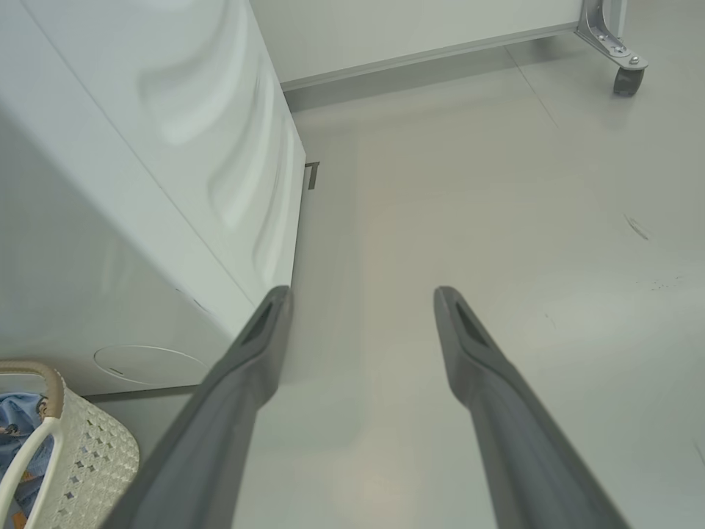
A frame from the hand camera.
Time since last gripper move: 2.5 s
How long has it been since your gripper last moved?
It has been 2.5 seconds since my gripper last moved.
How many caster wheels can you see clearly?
Just one.
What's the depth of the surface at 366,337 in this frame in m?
Measured from the camera, the surface at 366,337 is 0.471 m away.
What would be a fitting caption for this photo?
A gripper reaches over a pale, shiny floor beside a white appliance and a laundry basket.
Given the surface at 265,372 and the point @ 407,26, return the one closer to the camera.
Between the surface at 265,372 and the point @ 407,26, the lens is nearest to the surface at 265,372.
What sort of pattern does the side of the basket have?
It has a pattern of small holes all over it.
